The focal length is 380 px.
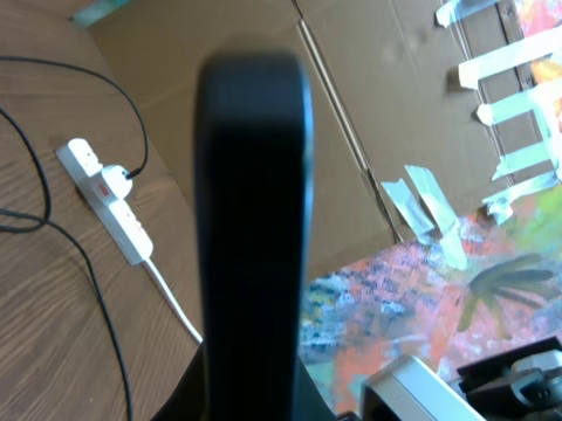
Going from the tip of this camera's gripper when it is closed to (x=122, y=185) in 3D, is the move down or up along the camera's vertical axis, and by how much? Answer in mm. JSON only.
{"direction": "up", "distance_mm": 70}

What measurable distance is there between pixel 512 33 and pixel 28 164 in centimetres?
99.4

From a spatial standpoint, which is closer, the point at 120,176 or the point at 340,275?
the point at 120,176

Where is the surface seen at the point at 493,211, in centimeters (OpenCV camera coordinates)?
(54.2, 0.2, 100.8)

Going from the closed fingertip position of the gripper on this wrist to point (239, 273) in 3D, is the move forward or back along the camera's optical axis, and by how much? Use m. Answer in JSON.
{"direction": "back", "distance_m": 0.042}

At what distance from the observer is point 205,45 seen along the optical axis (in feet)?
2.83

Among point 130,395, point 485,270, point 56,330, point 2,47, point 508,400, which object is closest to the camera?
point 508,400

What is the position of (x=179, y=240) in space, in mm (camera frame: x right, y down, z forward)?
(-214, 63, 791)

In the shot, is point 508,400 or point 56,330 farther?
point 56,330

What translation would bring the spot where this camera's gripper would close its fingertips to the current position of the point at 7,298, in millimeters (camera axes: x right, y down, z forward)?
(-249, 49, 243)

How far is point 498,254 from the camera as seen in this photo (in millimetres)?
1046

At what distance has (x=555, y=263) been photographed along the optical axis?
1059 mm

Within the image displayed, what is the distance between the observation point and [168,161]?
925 mm

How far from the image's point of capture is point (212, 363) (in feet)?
0.19

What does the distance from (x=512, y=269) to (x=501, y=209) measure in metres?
0.18

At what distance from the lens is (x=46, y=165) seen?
478 millimetres

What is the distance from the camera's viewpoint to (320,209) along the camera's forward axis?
98.4 cm

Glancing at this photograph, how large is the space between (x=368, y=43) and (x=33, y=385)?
87.6cm

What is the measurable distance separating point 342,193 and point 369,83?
26.8 centimetres

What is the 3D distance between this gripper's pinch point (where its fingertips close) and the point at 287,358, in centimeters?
3.7

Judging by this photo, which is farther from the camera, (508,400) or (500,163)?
(500,163)

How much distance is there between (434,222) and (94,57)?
90.4 cm

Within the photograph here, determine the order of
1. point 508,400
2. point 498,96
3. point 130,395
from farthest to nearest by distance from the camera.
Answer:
point 498,96, point 130,395, point 508,400

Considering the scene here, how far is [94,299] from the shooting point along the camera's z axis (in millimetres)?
453

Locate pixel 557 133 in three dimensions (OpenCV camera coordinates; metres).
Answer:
(0.664, -0.184, 0.956)

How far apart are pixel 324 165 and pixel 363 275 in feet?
1.06

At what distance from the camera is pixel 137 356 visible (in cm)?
48.5
